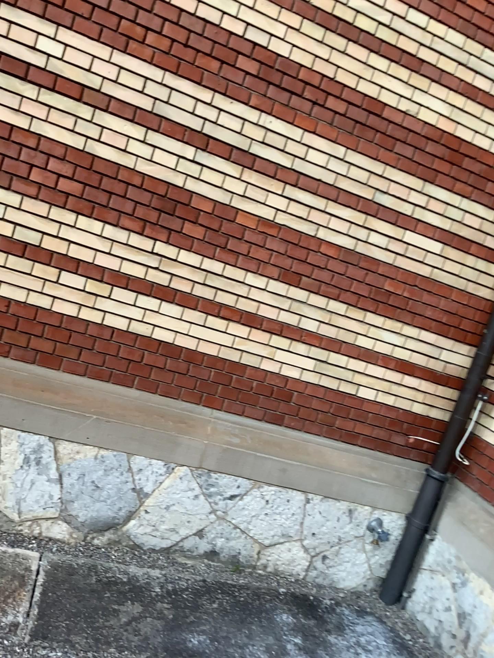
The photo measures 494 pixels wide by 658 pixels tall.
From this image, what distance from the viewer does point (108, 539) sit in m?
2.85

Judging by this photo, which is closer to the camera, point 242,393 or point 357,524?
point 242,393

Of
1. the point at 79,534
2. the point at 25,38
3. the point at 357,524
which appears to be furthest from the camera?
the point at 357,524

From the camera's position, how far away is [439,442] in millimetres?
3213

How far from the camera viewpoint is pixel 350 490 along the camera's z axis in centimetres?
319

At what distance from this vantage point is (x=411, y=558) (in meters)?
3.19

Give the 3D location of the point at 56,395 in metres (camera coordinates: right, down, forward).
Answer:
(-0.95, 0.37, 2.72)

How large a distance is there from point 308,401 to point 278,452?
13.5 inches

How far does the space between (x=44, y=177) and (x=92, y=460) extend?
1.42 m

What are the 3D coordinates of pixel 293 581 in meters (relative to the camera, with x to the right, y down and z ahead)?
(0.27, 1.49, 3.11)

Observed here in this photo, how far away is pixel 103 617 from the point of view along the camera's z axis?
7.74 ft

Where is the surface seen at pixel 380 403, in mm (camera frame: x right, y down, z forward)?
(804, 488, 3242)

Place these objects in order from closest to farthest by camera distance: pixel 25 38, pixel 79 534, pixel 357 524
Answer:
1. pixel 25 38
2. pixel 79 534
3. pixel 357 524

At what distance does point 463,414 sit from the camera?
10.3 feet

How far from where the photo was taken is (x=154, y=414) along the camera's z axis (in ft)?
9.41

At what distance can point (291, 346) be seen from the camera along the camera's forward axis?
304 centimetres

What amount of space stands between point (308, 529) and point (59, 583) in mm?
1403

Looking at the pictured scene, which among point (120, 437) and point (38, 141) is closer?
point (38, 141)

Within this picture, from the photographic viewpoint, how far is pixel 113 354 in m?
2.81

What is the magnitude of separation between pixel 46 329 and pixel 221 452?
112cm

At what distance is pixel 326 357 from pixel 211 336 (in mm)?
687

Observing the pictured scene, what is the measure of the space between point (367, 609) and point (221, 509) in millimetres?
1017

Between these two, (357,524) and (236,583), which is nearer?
(236,583)
